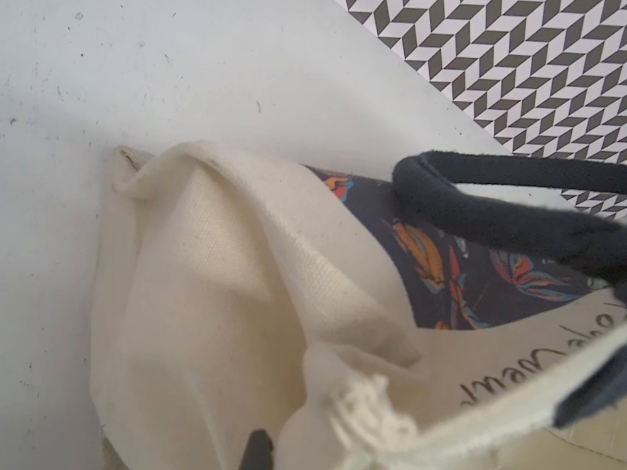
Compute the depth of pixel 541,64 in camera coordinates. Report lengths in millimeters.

Approximately 616 mm

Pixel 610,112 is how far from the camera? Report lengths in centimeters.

Approximately 69.0 cm

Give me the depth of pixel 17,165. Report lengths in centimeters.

Approximately 20.9 cm

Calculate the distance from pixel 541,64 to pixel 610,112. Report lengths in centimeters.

Approximately 14.6 cm

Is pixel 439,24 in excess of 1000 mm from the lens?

No

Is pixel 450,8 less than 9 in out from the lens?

No

